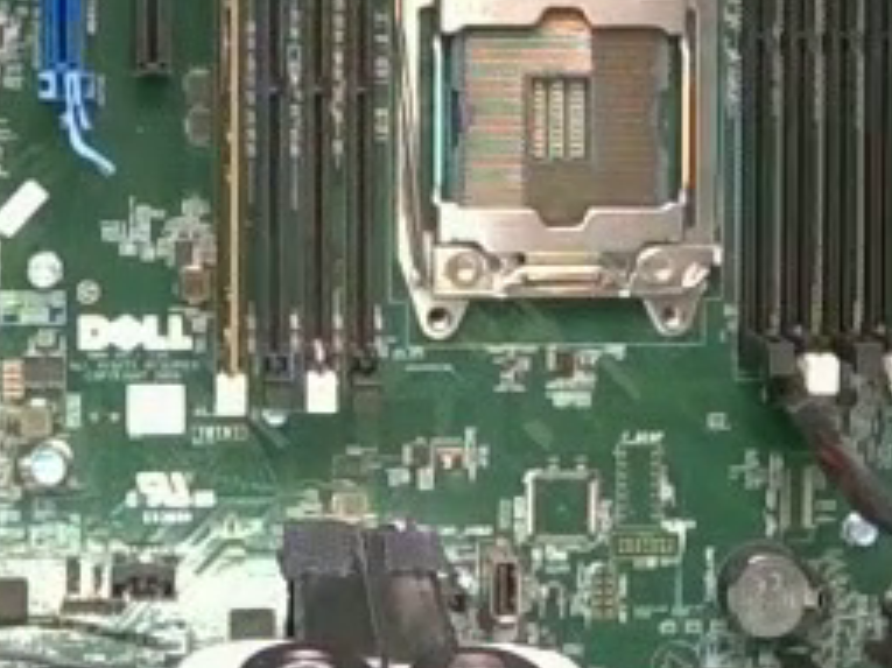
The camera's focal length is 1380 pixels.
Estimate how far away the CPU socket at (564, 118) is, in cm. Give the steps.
Real size: about 7.6 cm
Edges: (400, 118), (715, 118)
Size in the image = 715 - 400 = 315 px
Depth = focal length * real size / size in the image = 1380 * 7.6 / 315 = 33.3 cm
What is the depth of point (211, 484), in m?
0.33
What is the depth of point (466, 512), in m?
0.33
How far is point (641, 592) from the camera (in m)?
0.33
